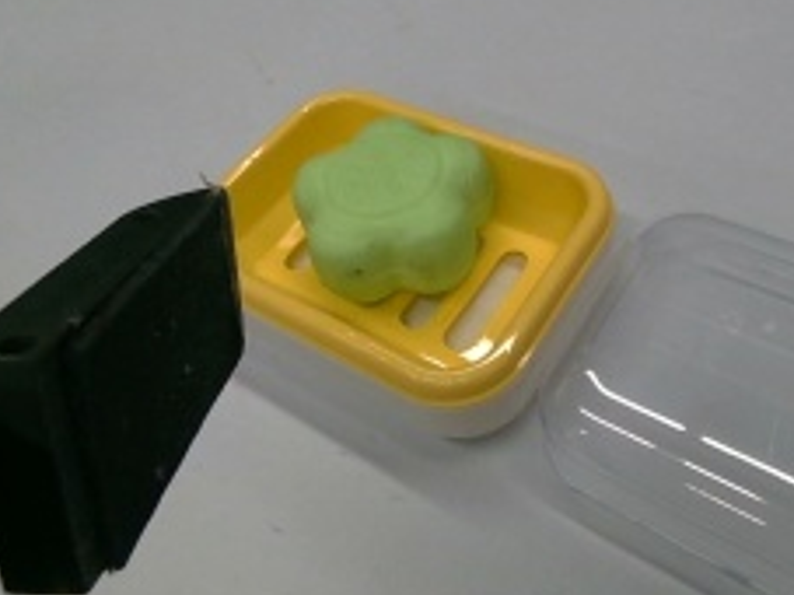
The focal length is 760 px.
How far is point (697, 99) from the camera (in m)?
0.32
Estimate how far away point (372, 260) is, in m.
0.23
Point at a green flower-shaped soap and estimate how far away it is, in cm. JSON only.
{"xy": [393, 201], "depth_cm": 23.3}
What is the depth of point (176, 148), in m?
0.34
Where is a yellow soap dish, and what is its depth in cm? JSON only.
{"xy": [554, 302], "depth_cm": 21.6}
